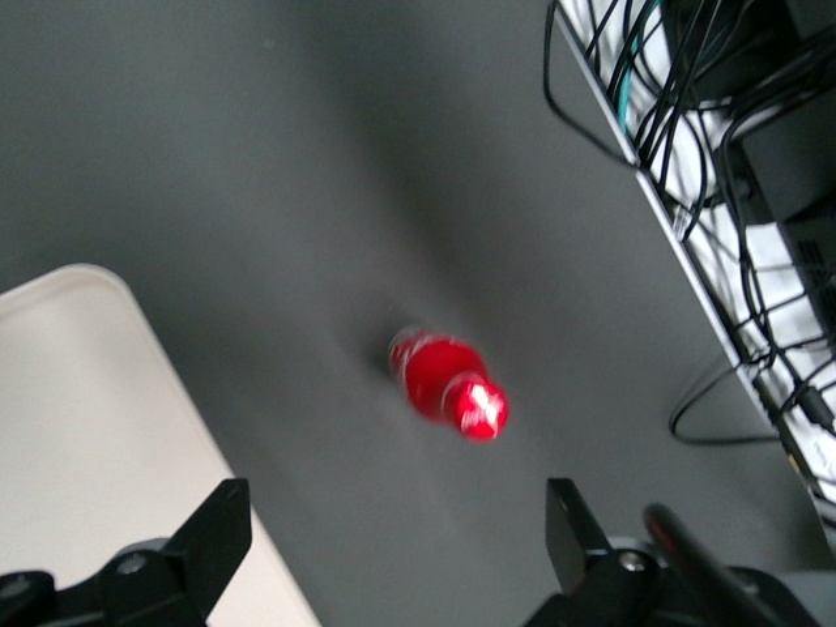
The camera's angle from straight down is 11°.
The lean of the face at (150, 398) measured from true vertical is 89°.
